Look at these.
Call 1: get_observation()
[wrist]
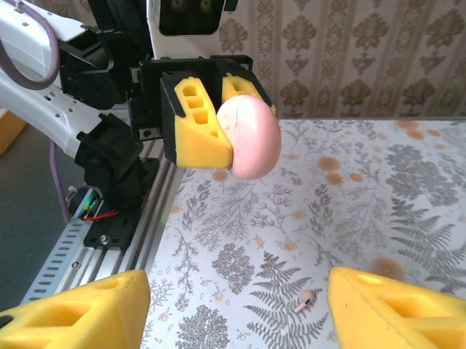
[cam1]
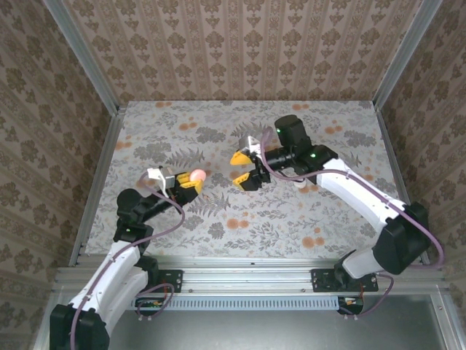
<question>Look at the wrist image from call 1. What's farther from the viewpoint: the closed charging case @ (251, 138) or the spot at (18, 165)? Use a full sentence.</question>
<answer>From the camera's viewpoint, the farther of the closed charging case @ (251, 138) and the spot at (18, 165) is the spot at (18, 165).</answer>
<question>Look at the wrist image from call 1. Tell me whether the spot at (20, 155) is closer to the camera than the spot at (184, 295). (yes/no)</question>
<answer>no</answer>
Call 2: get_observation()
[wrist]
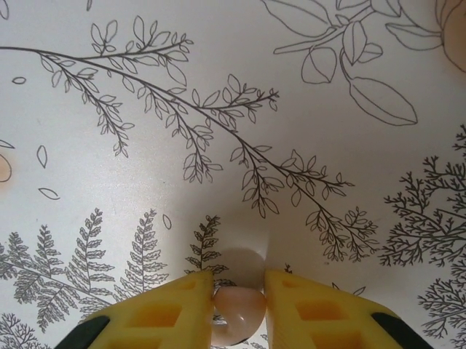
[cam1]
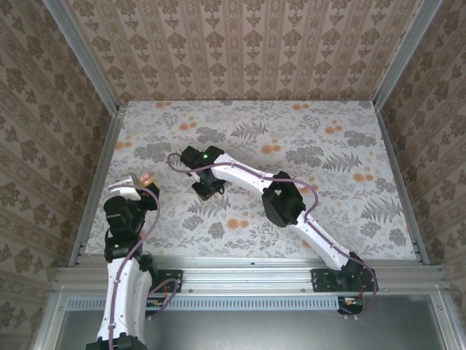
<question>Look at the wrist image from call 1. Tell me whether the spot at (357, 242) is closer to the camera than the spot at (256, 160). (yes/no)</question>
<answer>no</answer>
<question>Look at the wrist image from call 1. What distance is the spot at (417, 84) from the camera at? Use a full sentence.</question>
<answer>The distance from the camera to the spot at (417, 84) comes out to 64.1 cm.</answer>
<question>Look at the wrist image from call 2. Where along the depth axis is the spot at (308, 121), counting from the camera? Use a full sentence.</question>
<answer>The distance between the lens and the spot at (308, 121) is 7.6 cm.</answer>
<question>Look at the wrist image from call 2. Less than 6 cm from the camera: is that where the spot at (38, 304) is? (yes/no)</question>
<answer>no</answer>
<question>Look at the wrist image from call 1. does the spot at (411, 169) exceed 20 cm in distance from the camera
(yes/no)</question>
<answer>yes</answer>
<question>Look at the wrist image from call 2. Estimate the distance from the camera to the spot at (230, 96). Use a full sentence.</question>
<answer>The spot at (230, 96) has a depth from the camera of 7.6 cm.</answer>
